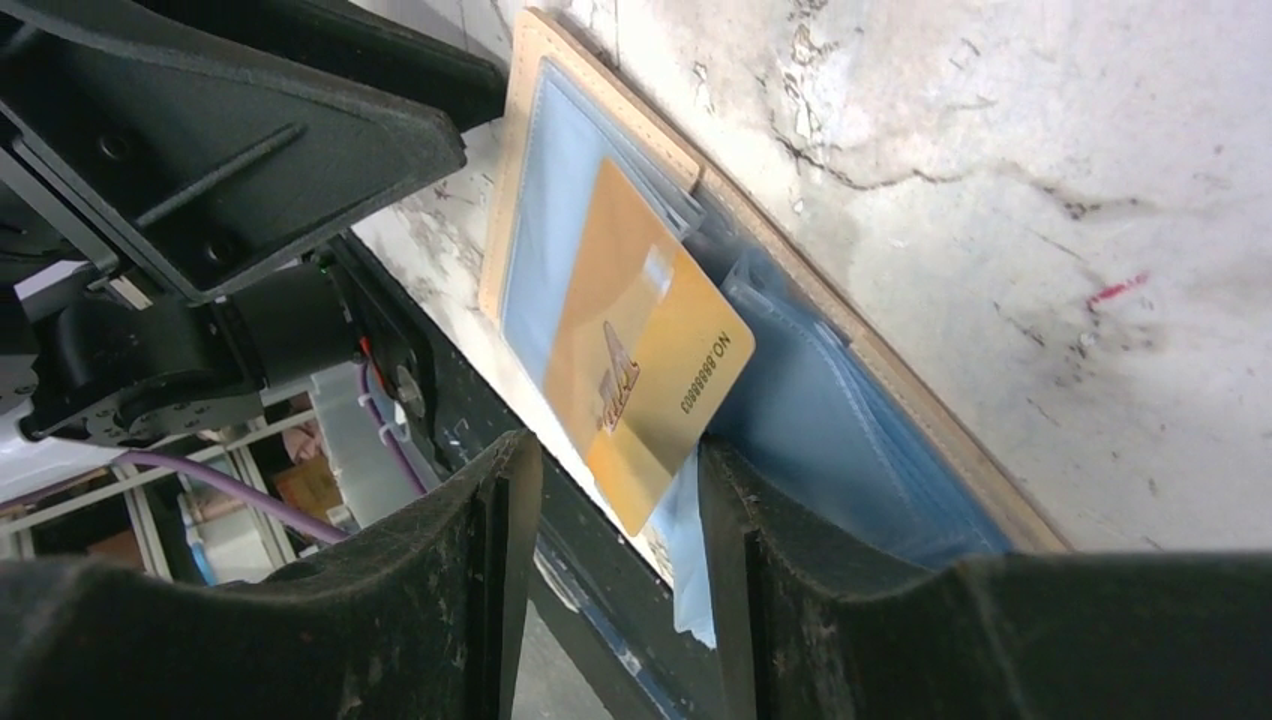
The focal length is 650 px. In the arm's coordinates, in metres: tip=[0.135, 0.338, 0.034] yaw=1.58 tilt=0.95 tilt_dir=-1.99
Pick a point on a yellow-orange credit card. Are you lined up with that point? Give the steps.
Yellow-orange credit card: pixel (638, 360)
Where the gripper would land if it went straight down: (640, 434)
Gap right in the image ≈ -0.002 m
Gap up in the image ≈ 0.019 m
Image right, in the arm's axes = (cos(yaw), sin(yaw)) = (cos(1.58), sin(1.58)) = (-0.009, 1.000)
Image up, in the arm's axes = (-sin(yaw), cos(yaw)) = (-1.000, -0.009)
Move = gap right * image right + gap up * image up = -0.002 * (-0.009, 1.000) + 0.019 * (-1.000, -0.009) = (-0.019, -0.002) m
Target = tip + move = (0.135, 0.338) + (-0.019, -0.002) = (0.116, 0.336) m
Distance to move = sqrt((-0.019)^2 + (-0.002)^2) = 0.019 m
Lined up (within 0.02 m)? 0.019 < 0.02, so yes
